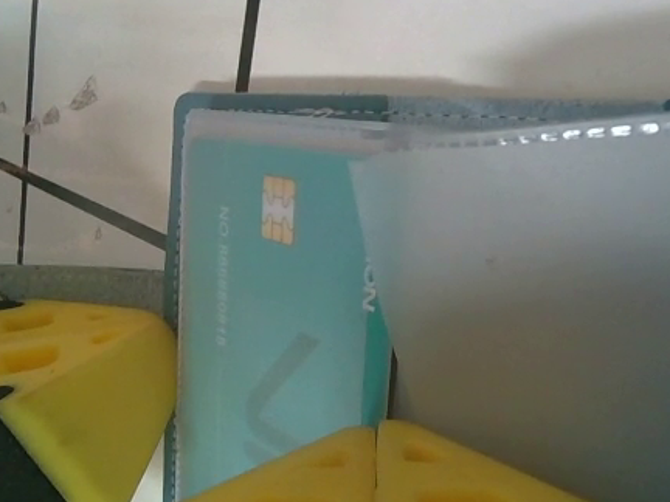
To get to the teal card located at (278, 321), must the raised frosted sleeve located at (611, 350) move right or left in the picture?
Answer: Left.
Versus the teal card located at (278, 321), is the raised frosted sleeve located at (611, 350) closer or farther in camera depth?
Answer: Closer.
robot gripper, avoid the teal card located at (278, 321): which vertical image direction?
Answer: Down.
